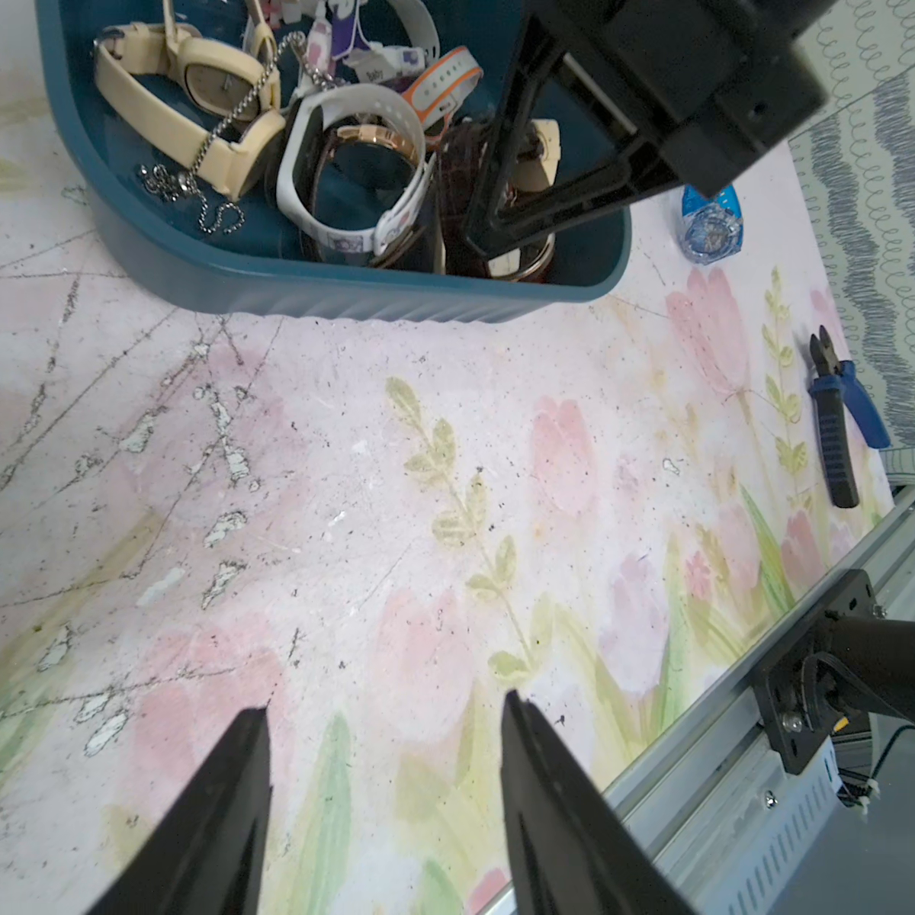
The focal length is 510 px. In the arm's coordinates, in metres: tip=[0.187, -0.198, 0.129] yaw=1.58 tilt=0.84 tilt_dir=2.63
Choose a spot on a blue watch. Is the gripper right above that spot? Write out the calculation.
Blue watch: pixel (711, 222)
Spot straight below the gripper: (235, 653)
Offset right in the image ≈ 0.318 m
Offset up in the image ≈ 0.263 m
Image right, in the arm's axes = (cos(yaw), sin(yaw)) = (cos(1.58), sin(1.58)) = (-0.009, 1.000)
Image up, in the arm's axes = (-sin(yaw), cos(yaw)) = (-1.000, -0.009)
Move = offset right × image right + offset up × image up = 0.318 × (-0.009, 1.000) + 0.263 × (-1.000, -0.009) = (-0.266, 0.316) m
Target = tip + move = (0.187, -0.198) + (-0.266, 0.316) = (-0.079, 0.118) m
Length of the move = √((-0.266)² + 0.316²) = 0.413 m
Lined up (within 0.02 m)? 0.413 ≥ 0.02, so no
